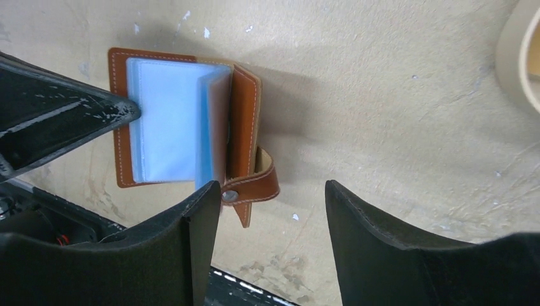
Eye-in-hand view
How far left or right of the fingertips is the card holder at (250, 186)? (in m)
left: 0.013
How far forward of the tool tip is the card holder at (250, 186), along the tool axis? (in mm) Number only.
6
